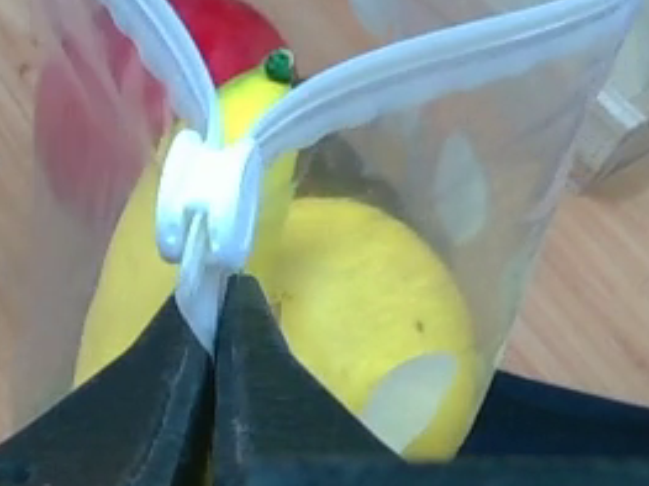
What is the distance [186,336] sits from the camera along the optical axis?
11.4cm

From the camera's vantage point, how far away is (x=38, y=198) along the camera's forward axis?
0.409m

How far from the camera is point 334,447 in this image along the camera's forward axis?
8.3 centimetres

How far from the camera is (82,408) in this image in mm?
91

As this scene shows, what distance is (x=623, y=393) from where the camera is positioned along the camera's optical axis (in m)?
0.441

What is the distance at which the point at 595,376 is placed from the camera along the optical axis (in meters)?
0.443

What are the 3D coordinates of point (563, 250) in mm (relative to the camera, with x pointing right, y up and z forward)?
(117, -3, 484)

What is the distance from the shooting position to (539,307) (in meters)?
0.457

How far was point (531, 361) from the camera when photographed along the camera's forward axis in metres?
0.437

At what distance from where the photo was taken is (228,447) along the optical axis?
0.083m

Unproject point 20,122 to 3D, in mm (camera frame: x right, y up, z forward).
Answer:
(-142, 56, 437)
